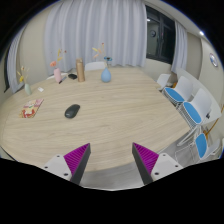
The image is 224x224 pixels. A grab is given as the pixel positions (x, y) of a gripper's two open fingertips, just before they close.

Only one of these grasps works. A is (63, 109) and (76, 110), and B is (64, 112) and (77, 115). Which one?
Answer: B

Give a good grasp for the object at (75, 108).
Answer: [[63, 113], [77, 115]]

